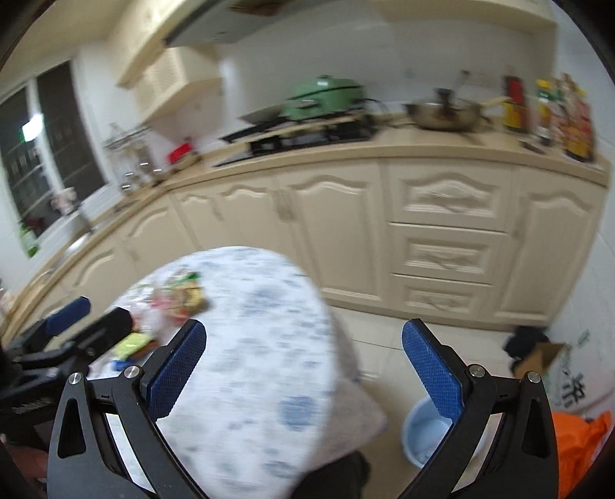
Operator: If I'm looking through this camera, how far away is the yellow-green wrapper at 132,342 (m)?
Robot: 0.282 meters
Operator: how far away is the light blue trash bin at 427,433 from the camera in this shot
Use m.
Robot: 0.524 meters
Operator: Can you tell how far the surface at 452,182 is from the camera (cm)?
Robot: 52.8 centimeters
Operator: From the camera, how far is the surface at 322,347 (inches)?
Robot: 9.7 inches
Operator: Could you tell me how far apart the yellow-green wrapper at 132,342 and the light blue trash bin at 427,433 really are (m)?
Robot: 0.850 meters
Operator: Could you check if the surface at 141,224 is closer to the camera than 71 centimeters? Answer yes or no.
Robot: No
